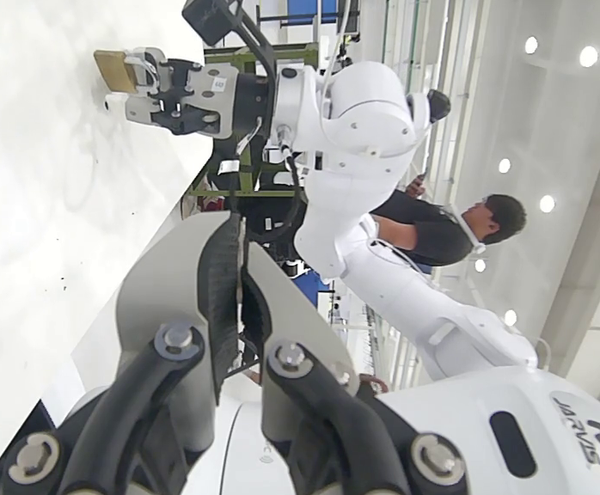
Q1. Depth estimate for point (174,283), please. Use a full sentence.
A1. The picture puts point (174,283) at a depth of 9.8 cm.

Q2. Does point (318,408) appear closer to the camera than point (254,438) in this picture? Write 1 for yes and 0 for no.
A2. 1

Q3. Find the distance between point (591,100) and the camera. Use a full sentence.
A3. From the lens, point (591,100) is about 415.7 cm away.

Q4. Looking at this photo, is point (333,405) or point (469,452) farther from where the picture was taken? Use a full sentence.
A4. Looking at point (333,405) and point (469,452), the one further back is point (469,452).

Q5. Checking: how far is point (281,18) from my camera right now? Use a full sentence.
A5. In this image, the depth of point (281,18) is roughly 457.2 cm.

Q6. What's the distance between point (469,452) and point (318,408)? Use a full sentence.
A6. A string stretched from point (469,452) to point (318,408) would measure 37.9 cm.

